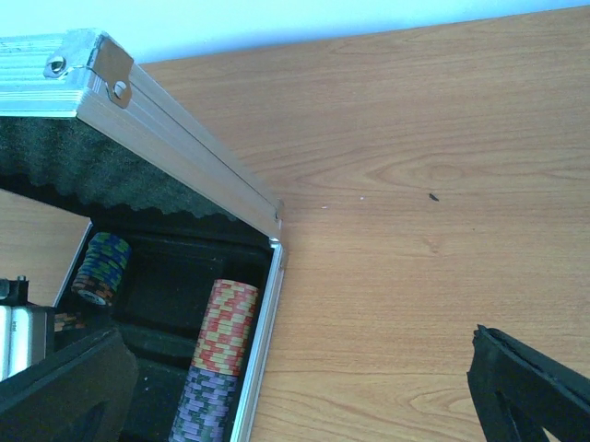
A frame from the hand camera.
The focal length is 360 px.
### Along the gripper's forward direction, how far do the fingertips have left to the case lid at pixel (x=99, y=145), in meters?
0.111 meters

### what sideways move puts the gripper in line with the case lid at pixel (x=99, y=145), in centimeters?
Left by 10.5 centimeters

